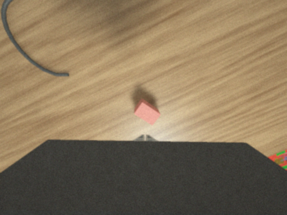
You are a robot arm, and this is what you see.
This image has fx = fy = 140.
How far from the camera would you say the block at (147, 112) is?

9.0 inches

